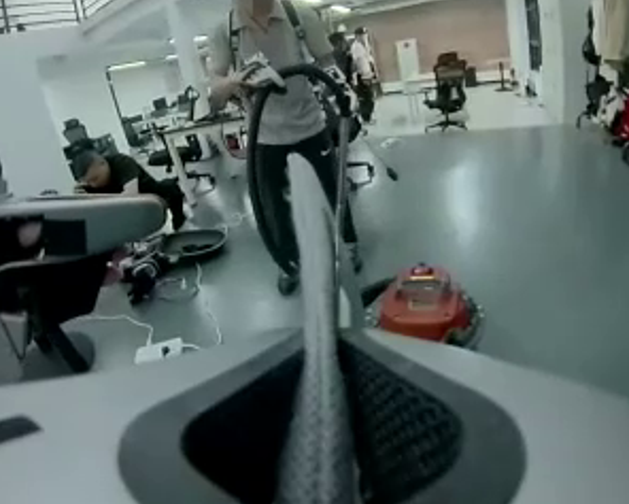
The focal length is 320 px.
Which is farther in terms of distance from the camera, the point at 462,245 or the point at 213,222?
the point at 213,222

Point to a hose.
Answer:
[253,141]

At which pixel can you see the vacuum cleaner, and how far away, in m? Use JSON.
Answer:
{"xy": [423, 307], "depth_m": 0.804}

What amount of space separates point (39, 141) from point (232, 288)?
3702 mm

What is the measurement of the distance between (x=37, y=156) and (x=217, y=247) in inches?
125.81

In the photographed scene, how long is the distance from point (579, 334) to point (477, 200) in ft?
3.940

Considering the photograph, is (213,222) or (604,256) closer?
(604,256)

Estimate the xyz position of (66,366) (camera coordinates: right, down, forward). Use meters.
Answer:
(-1.220, 0.631, 1.410)

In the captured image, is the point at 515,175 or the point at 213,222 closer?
the point at 515,175

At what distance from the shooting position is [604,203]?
159.1cm

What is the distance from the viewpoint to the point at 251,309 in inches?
64.29

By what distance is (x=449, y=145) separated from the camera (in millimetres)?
3064

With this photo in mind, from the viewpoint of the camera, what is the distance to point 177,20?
379.2 cm

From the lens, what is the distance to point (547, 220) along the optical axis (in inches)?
64.55

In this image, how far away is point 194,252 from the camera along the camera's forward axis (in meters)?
2.118

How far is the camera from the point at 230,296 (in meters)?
1.749

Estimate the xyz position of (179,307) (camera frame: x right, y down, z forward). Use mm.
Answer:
(-736, 322, 1734)

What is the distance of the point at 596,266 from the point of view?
124.0 centimetres

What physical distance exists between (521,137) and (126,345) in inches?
149.86
